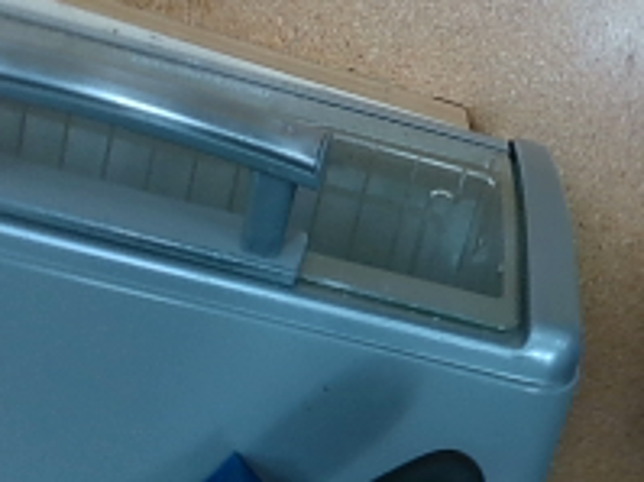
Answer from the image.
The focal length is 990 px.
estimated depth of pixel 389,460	329 mm
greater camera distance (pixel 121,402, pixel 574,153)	pixel 574,153
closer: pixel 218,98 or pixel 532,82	pixel 218,98
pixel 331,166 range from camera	424 mm
